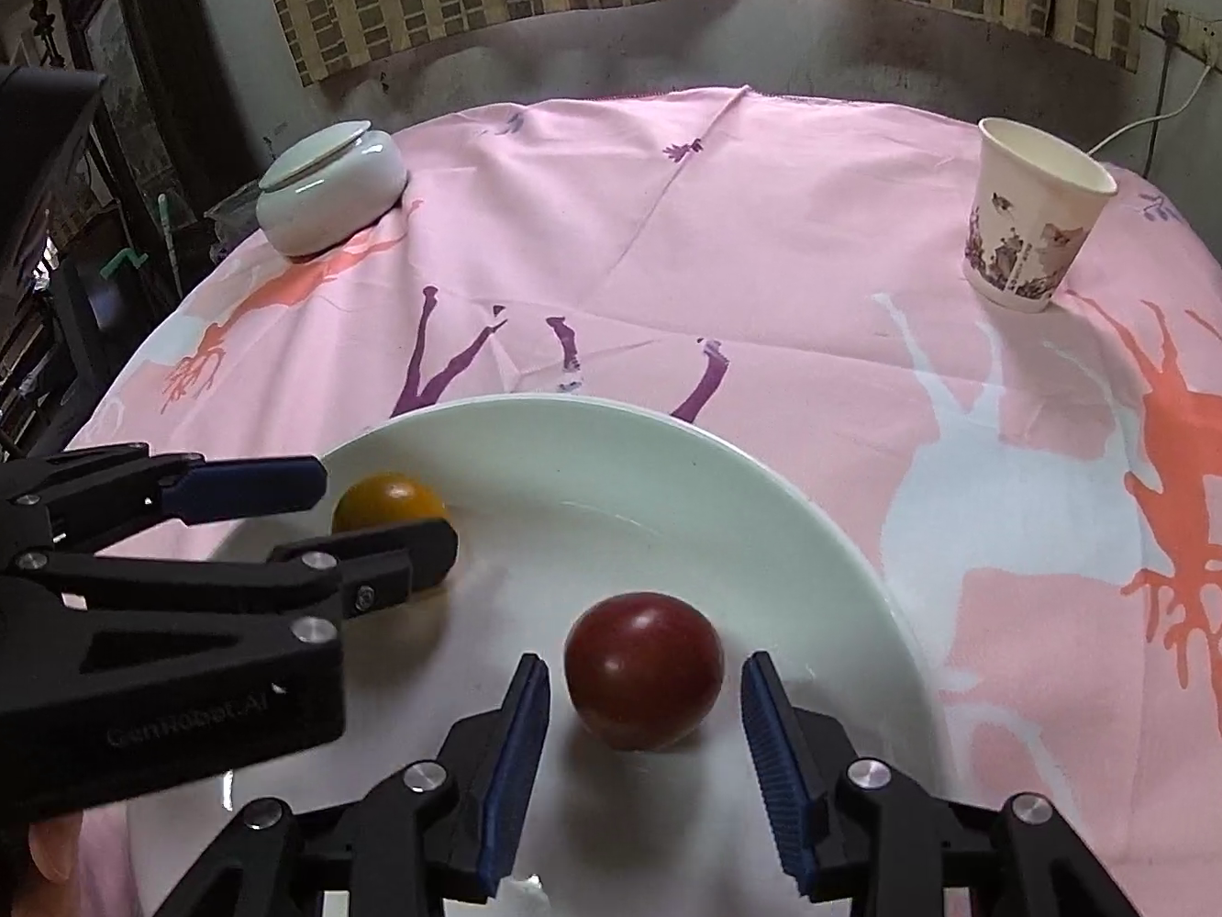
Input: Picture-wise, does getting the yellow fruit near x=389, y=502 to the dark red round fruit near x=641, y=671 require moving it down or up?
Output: Down
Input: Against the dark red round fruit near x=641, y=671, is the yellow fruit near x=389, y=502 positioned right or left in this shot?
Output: Left
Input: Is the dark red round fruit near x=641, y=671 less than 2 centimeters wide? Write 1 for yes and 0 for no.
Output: 0
